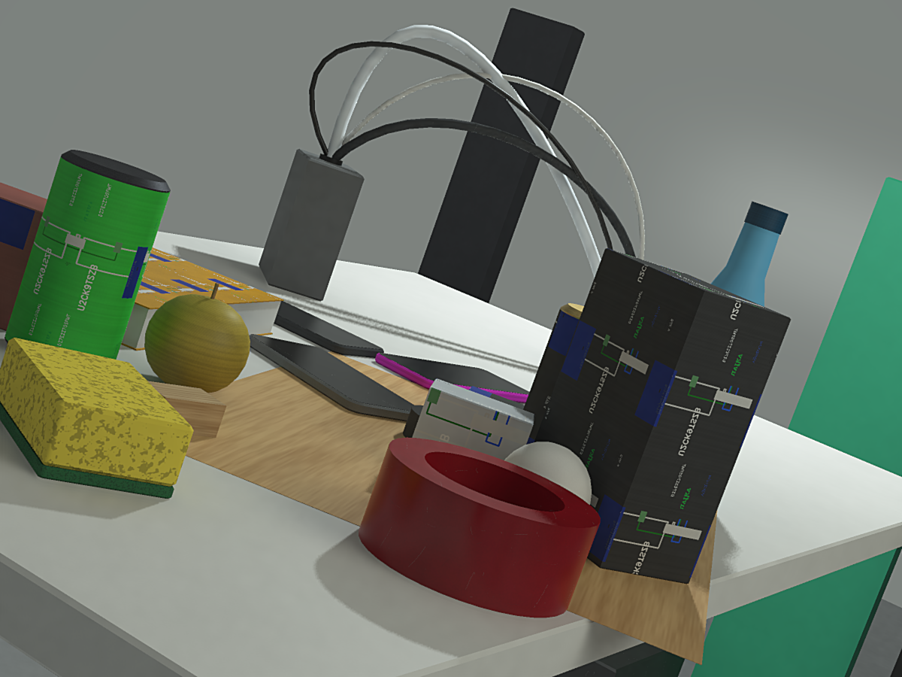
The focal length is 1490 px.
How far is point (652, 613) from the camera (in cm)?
80.4
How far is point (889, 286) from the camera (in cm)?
296.2
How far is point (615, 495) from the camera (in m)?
0.86
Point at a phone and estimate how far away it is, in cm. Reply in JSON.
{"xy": [323, 332], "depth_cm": 126.3}
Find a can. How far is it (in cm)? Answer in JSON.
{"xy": [89, 255], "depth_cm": 85.5}
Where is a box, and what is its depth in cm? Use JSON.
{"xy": [659, 408], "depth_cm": 84.4}
